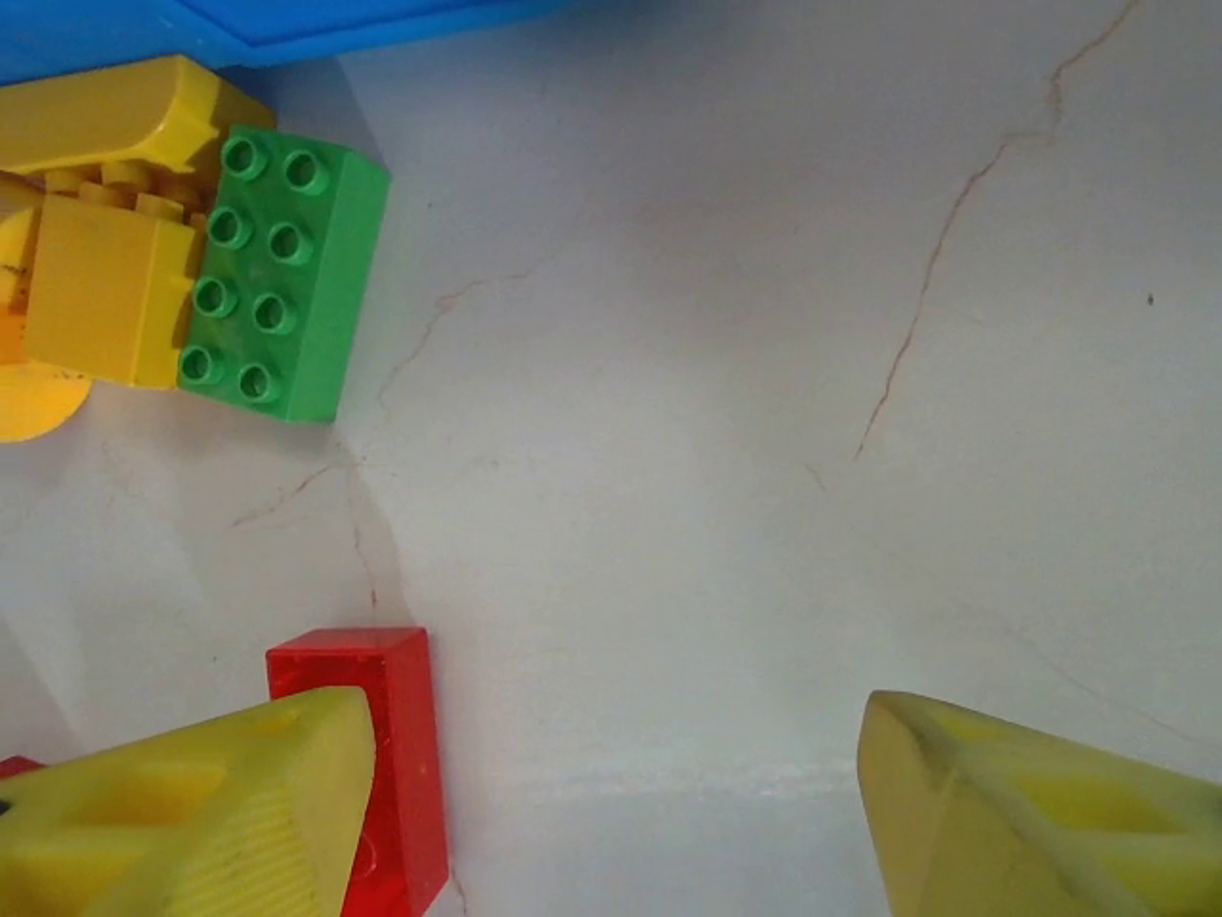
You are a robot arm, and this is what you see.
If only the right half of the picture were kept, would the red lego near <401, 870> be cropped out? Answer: Yes.
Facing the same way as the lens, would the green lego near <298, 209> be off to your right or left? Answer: Left.
